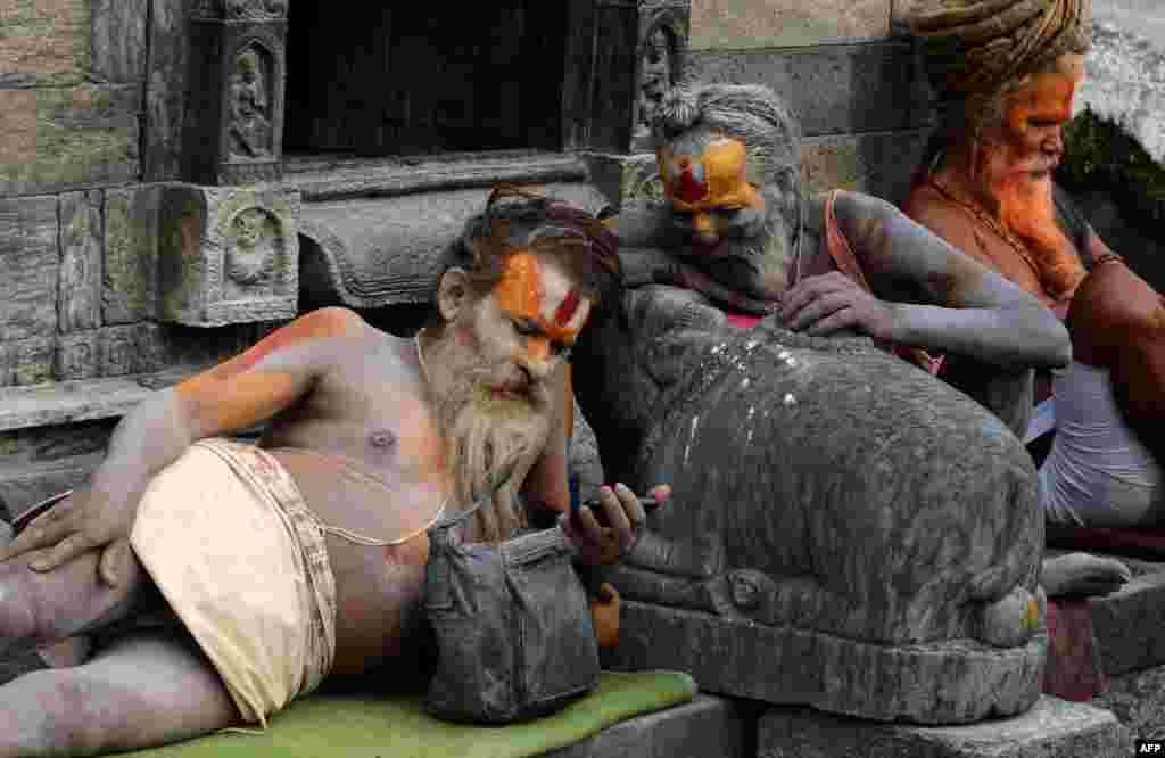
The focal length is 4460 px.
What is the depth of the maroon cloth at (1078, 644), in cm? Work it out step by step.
Edges: (1076, 599), (1075, 701)
Real size ≈ 23.6 cm
Size in the image = sqrt((1076 - 1075)^2 + (701 - 599)^2) = 102 px
Distance from the camera = focal length * real size / size in the image = 4460 * 23.6 / 102 = 1031.9 cm
